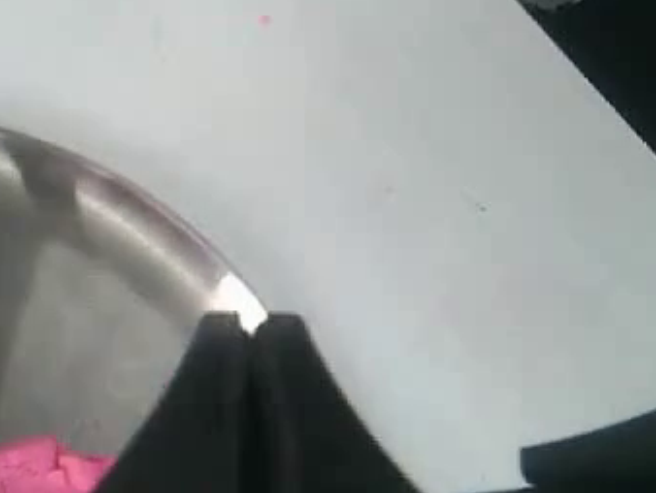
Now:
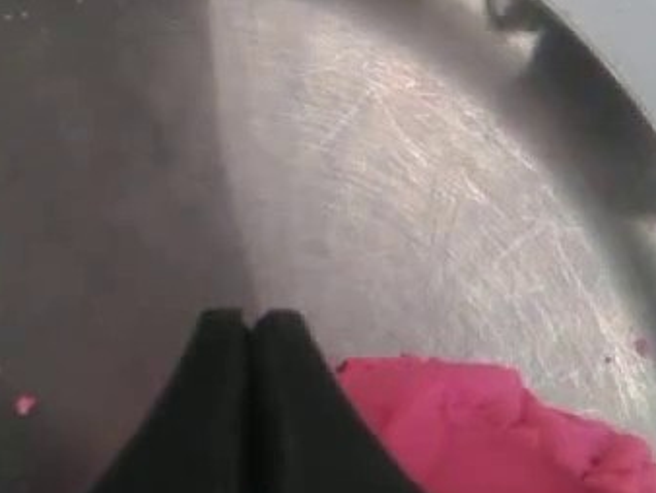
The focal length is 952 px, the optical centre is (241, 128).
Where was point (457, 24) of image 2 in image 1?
[92, 231]
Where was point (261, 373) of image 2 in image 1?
on the gripper
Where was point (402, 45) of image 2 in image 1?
[52, 248]
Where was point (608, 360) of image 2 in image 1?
hidden
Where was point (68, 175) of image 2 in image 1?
out of view
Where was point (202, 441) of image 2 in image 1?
on the gripper
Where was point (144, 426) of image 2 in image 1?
on the gripper
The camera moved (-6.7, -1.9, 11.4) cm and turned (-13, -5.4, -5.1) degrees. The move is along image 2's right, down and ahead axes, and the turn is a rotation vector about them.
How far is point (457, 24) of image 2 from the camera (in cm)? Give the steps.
Same point in image 1: (92, 231)
Lens distortion: small
With the camera's turn undone = (92, 231) rotated by (13, 5.4, 5.1) degrees = (184, 5)
Disparity in x = 184 - 457 = -273 px
Pixels from centre = 184 - 241 = -57 px
Depth = (focal length * move right - pixels from centre * move ahead) / disparity = (952 * (-6.7) - (-57) * 11.4) / (-273) = (-6378.4 - (-649.8)) / (-273) = -5728.6 / (-273) = 21.0 cm
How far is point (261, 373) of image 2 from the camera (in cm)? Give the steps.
Same point in image 1: it moves with the camera, so can't triangulate
Depth ~ 9.8 cm
